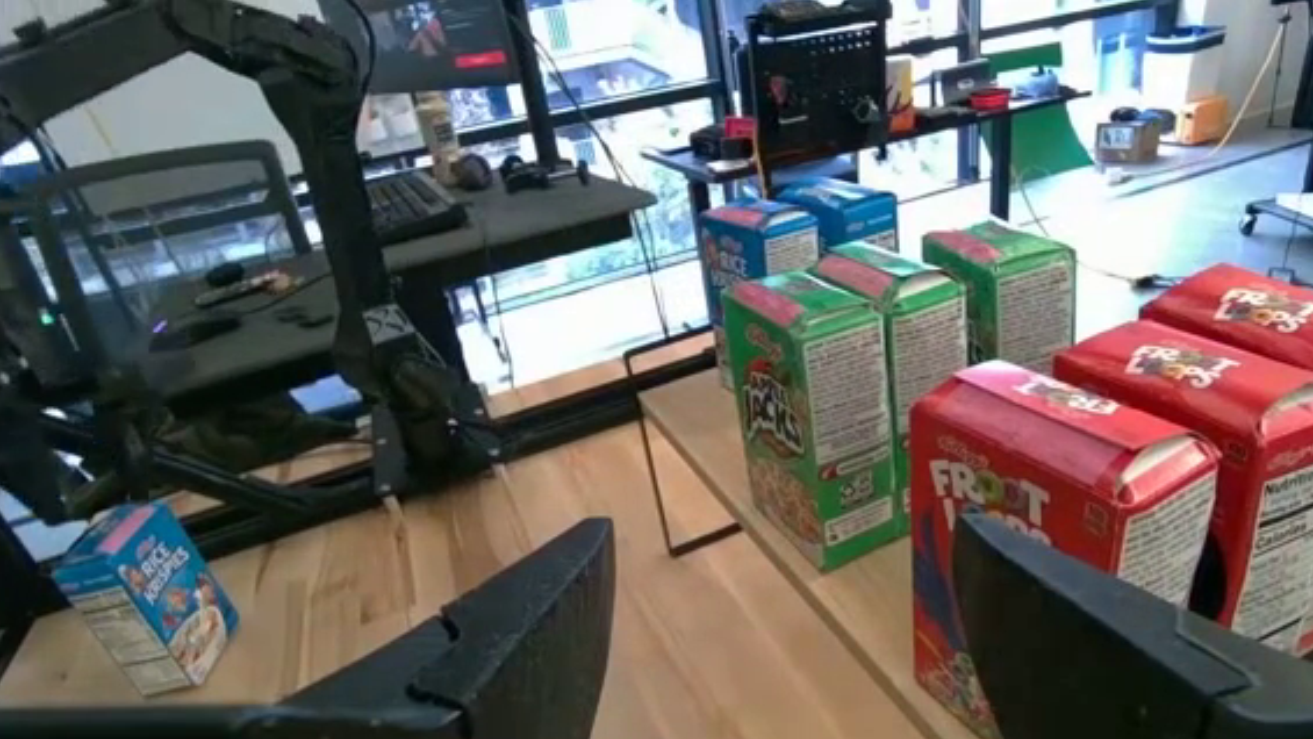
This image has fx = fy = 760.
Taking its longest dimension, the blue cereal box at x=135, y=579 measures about 0.14 m.
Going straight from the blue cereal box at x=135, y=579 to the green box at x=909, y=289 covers 0.55 m.
